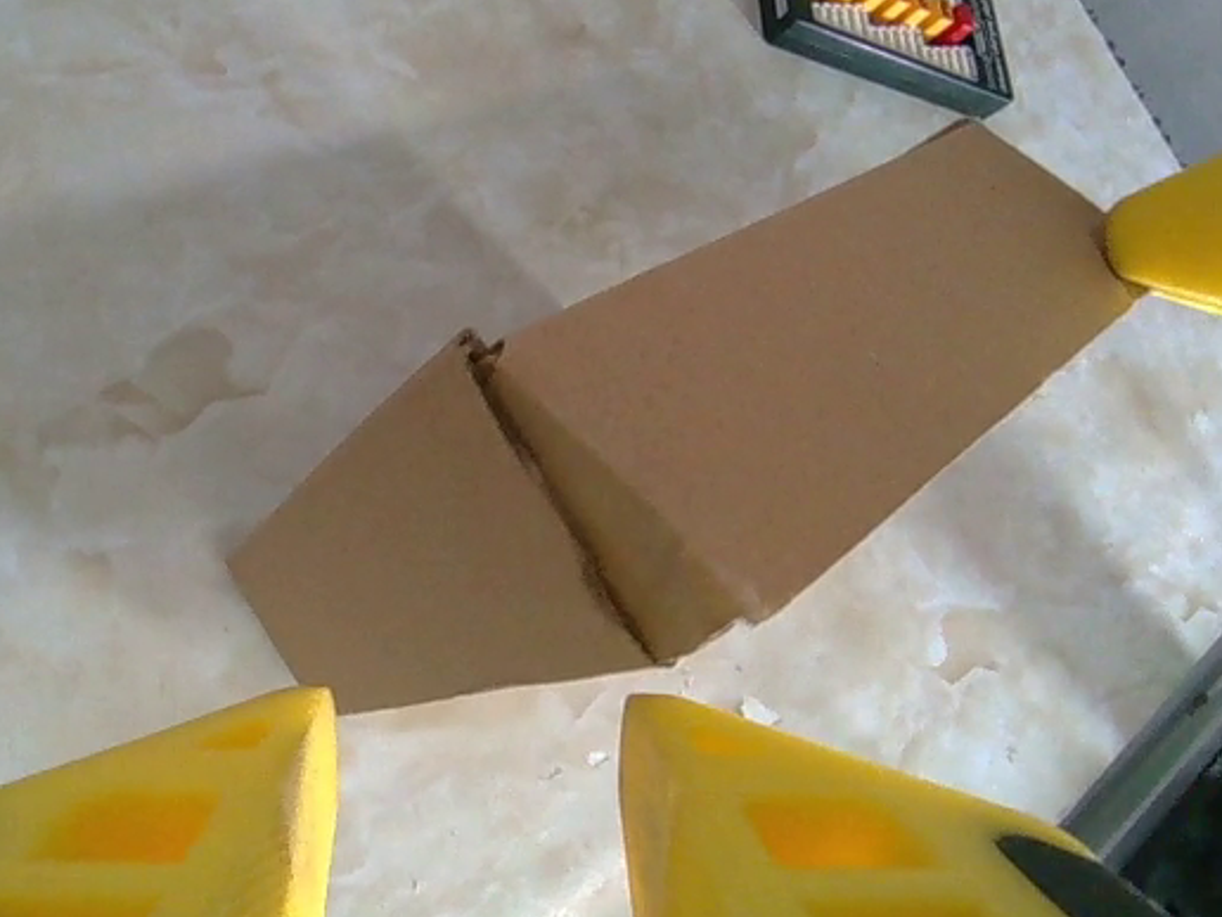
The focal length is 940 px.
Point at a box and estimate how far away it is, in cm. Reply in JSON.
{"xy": [590, 491], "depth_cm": 12.5}
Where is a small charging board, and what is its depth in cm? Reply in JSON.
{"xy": [849, 5], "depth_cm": 43.0}
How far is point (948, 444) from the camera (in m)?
0.140
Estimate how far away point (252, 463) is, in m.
0.270
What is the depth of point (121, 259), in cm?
27.3
